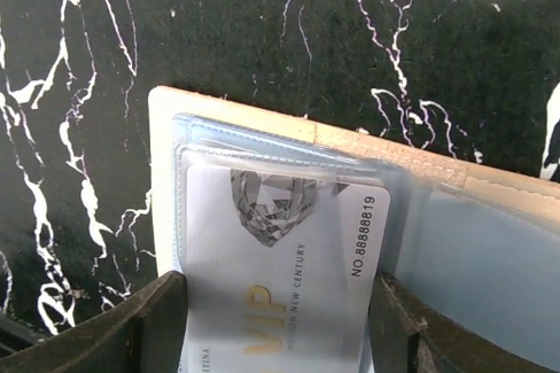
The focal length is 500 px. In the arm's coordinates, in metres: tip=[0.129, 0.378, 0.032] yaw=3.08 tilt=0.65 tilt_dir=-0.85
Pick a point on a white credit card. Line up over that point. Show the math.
White credit card: at (279, 231)
Spot straight below the gripper: (276, 283)
Gap right in the image ~ 0.004 m
Gap up in the image ~ 0.019 m
Image right, in the arm's axes = (cos(yaw), sin(yaw)) = (cos(3.08), sin(3.08)) = (-0.998, 0.062)
Image up, in the arm's axes = (-sin(yaw), cos(yaw)) = (-0.062, -0.998)
Move = gap right * image right + gap up * image up = 0.004 * (-0.998, 0.062) + 0.019 * (-0.062, -0.998) = (-0.005, -0.019) m
Goal = tip + move = (0.129, 0.378) + (-0.005, -0.019) = (0.124, 0.359) m
Length of the move = sqrt((-0.005)**2 + (-0.019)**2) = 0.01965 m
Lined up to begin with (within 0.02 m)? 0.01965 < 0.02, so yes
